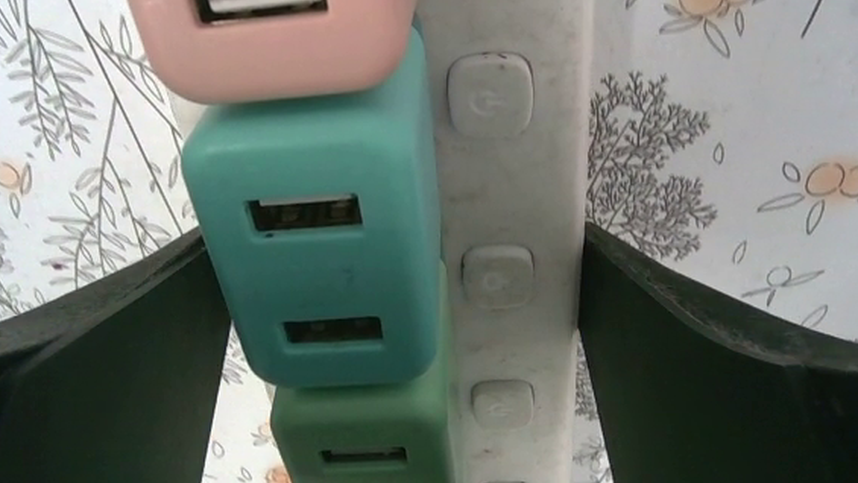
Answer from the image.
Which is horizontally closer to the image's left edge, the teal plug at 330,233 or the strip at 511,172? the teal plug
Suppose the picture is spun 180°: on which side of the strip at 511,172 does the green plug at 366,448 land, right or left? right
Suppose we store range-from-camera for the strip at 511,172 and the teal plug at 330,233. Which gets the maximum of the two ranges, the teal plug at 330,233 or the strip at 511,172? the strip
